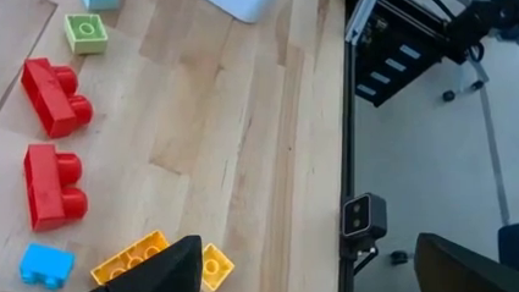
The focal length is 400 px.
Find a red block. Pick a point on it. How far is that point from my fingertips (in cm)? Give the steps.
Where the fingertips would meet: at (312, 250), depth ~ 11.0 cm
Red block: at (65, 110), depth ~ 33.5 cm
Ahead = object depth - fingertip depth = 33.5 - 11.0 = 22.5 cm
Right of the fingertips ~ -18.9 cm
Down from the fingertips ~ -7.9 cm
Distance = sqrt(ahead**2 + right**2 + down**2) = sqrt(22.5**2 + (-18.9)**2 + (-7.9)**2) = 30.4 cm
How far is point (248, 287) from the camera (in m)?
0.39
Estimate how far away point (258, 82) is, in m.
0.50
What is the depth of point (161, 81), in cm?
43.1
